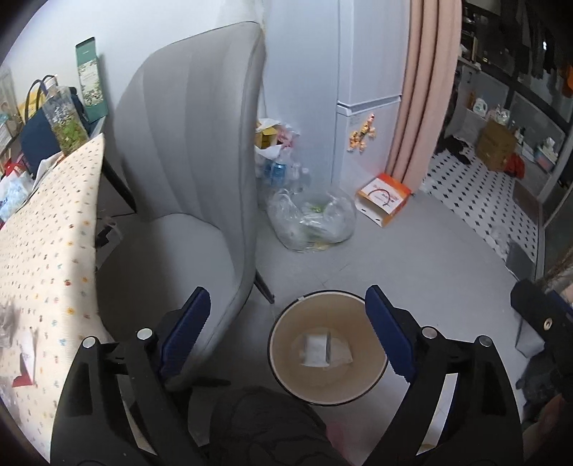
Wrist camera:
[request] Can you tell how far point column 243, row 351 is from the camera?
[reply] 73.4 cm
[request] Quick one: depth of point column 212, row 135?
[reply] 33.1 cm
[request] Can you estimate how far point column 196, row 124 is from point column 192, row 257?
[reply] 29.8 cm
